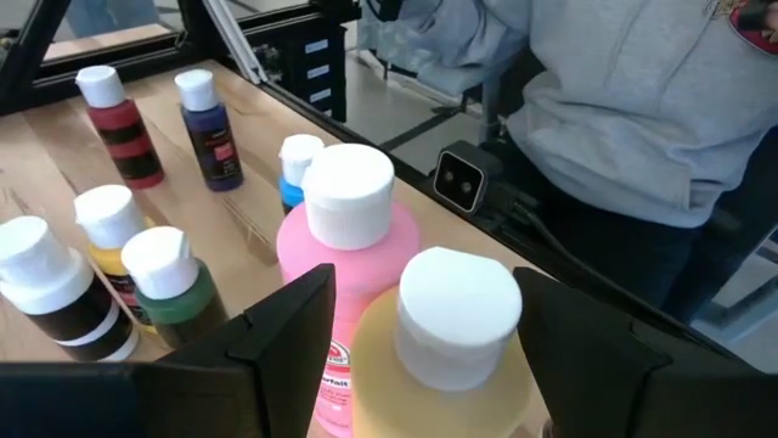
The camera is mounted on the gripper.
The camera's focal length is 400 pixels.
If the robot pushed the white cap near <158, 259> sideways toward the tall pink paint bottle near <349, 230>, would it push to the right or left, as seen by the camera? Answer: right
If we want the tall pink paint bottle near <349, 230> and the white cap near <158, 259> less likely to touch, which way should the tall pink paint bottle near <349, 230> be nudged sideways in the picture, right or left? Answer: right
